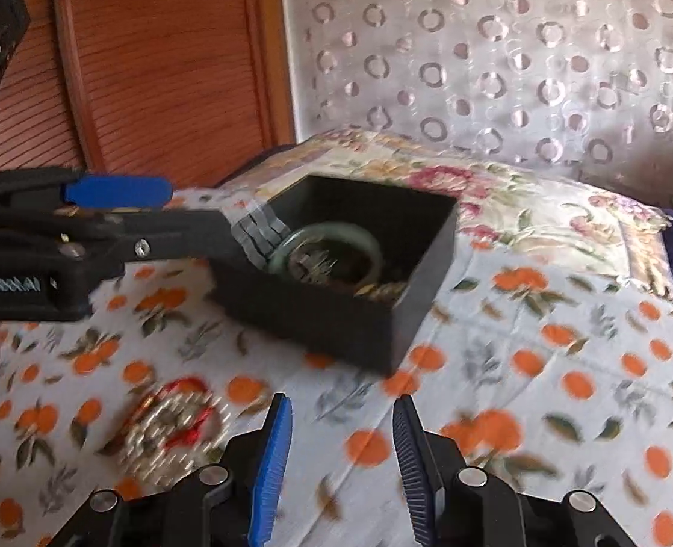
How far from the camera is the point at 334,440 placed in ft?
0.55

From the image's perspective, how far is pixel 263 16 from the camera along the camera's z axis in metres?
1.10

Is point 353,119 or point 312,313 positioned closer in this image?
point 312,313

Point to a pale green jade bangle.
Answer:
(327, 246)

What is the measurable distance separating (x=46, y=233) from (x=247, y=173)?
1075mm

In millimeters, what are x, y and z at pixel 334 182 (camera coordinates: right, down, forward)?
(-2, -73, 288)

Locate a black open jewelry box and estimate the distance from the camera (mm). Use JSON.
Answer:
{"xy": [321, 324], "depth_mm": 196}

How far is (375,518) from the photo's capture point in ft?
0.44

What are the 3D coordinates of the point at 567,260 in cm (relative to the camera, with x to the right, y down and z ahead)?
(52.3, -4.3, 72.4)

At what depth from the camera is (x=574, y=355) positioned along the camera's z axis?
7.59 inches

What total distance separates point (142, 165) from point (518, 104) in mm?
1744

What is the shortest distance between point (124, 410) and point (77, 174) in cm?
13.9

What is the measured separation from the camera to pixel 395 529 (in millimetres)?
128

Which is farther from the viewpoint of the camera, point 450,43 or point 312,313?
point 450,43

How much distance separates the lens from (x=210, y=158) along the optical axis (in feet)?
3.71

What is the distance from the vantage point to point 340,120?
217.2cm

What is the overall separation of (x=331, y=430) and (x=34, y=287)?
0.15 m

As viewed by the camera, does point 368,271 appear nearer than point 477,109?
Yes

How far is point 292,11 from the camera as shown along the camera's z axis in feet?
6.09

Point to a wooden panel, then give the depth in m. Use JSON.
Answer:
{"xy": [134, 59], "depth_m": 0.760}

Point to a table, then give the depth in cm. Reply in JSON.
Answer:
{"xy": [616, 390], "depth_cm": 16.6}
